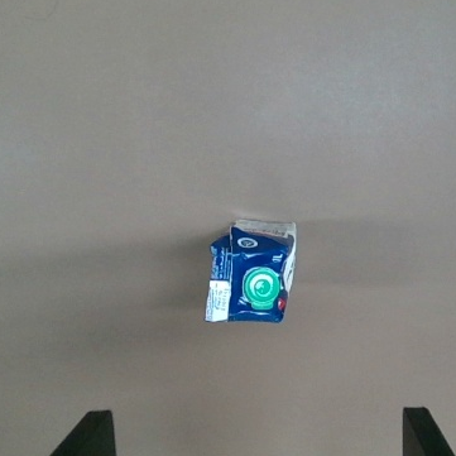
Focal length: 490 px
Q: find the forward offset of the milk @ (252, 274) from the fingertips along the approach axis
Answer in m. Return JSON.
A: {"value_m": 0.261}
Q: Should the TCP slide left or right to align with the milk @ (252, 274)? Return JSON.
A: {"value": "left"}
